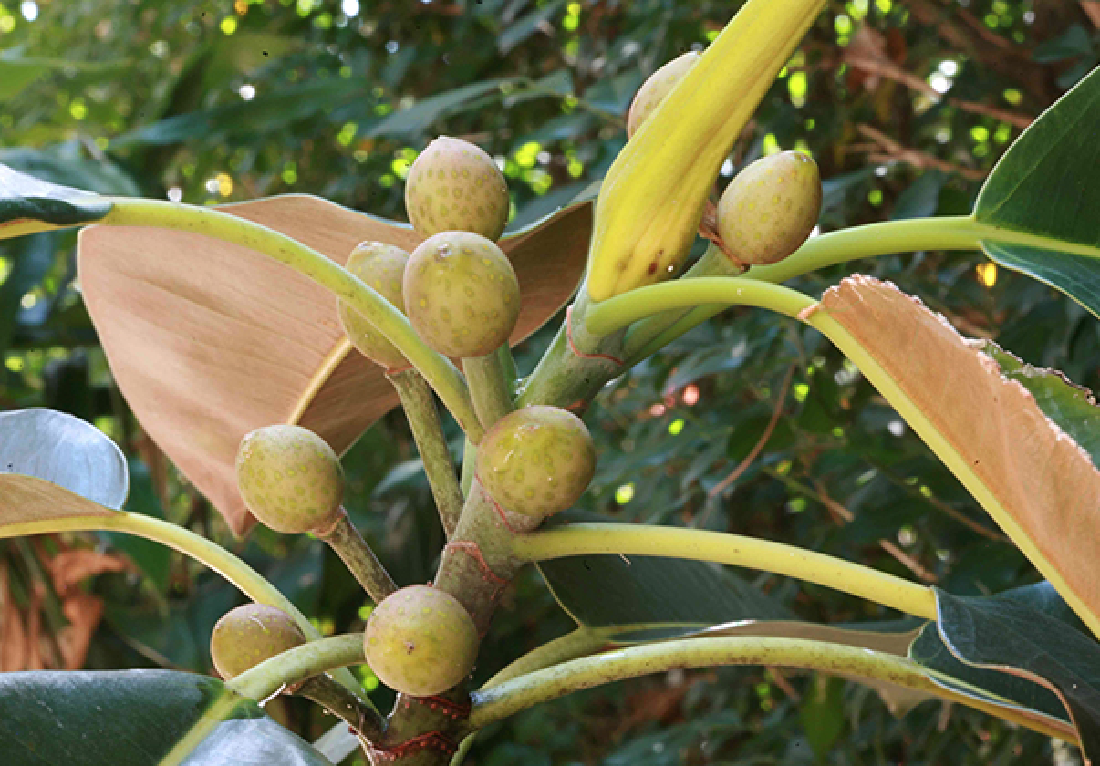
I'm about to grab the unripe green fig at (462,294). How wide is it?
2 cm
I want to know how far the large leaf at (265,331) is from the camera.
36 cm
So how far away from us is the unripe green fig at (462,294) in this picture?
25 cm
